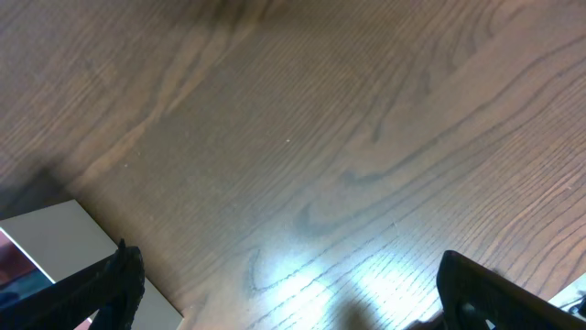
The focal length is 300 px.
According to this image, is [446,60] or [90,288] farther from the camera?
[446,60]

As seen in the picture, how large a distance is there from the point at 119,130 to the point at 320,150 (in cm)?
22.8

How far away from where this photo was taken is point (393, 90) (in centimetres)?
32.2

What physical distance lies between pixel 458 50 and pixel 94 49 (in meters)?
0.398

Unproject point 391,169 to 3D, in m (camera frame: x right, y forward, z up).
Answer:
(0.112, 0.330, -0.006)

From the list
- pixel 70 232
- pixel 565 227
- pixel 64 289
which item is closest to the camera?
pixel 64 289

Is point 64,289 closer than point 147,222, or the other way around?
point 64,289

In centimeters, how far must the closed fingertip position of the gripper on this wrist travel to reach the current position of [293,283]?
27.2

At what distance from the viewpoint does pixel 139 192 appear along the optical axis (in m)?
0.340

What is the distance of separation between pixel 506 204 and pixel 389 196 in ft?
0.432

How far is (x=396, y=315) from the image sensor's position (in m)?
0.345

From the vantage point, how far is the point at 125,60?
327 millimetres

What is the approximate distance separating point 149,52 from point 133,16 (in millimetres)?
43

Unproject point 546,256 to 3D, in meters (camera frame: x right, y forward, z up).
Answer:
(0.291, 0.334, -0.105)

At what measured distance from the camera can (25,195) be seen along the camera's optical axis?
0.344 metres

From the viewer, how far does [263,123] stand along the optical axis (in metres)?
0.329

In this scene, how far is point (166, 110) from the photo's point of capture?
1.085ft

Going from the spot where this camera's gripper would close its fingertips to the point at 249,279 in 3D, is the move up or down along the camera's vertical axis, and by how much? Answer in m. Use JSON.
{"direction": "down", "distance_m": 0.100}

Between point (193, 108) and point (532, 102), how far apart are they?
37.0 centimetres

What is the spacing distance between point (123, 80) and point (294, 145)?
0.204 m

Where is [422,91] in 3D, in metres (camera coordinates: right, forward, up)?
(0.144, 0.321, 0.078)

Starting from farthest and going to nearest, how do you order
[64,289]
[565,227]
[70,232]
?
1. [565,227]
2. [70,232]
3. [64,289]

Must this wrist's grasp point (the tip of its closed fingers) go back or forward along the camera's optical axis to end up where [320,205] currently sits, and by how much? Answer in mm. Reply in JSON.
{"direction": "forward", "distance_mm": 241}

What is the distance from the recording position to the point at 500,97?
12.57 inches

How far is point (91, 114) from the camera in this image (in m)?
0.334

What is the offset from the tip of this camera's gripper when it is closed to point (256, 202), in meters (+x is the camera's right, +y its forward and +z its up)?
(-0.038, 0.243, -0.009)
